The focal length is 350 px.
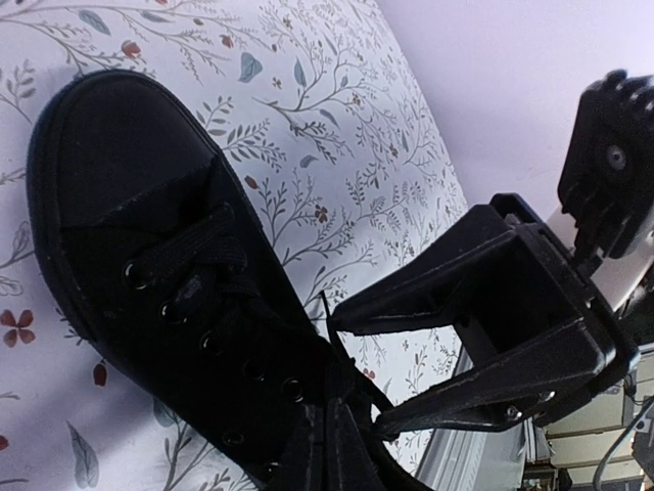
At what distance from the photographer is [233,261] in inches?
4.61

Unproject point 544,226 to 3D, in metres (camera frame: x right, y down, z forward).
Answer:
(0.099, -0.006, 0.136)

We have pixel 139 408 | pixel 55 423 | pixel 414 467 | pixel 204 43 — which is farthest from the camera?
pixel 414 467

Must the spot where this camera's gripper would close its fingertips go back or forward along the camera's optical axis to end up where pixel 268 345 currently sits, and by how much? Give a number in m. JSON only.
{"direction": "forward", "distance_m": 0.018}

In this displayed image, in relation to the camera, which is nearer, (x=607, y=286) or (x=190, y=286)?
(x=190, y=286)

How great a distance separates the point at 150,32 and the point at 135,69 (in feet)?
0.10

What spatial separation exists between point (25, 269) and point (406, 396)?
281mm

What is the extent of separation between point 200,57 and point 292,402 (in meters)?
0.19

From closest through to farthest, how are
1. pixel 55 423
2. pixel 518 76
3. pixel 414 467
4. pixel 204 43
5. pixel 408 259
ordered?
pixel 55 423 → pixel 204 43 → pixel 414 467 → pixel 408 259 → pixel 518 76

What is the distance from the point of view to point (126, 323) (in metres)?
0.09

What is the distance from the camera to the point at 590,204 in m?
0.09

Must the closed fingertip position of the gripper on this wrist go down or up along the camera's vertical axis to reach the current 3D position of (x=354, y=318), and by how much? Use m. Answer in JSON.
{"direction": "up", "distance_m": 0.024}

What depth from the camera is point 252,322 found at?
0.362 feet

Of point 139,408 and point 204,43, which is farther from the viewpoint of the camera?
point 204,43

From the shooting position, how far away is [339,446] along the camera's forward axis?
0.07 m

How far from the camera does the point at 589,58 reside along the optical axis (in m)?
0.43

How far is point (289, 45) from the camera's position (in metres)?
0.27

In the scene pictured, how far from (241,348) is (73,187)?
0.07m

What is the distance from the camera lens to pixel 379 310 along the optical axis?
12.6 cm

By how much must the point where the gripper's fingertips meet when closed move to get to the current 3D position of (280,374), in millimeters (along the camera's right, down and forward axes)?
(-15, -6, 19)

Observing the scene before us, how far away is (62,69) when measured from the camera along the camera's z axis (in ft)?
0.37

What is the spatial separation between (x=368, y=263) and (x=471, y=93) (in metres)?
0.47

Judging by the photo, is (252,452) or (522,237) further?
(522,237)

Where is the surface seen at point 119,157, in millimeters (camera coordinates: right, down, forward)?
(-61, -25, 90)

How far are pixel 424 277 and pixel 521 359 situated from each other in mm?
46

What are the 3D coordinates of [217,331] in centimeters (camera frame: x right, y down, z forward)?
(-3.3, 2.8, 10.2)

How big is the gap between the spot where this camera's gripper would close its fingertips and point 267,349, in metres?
0.03
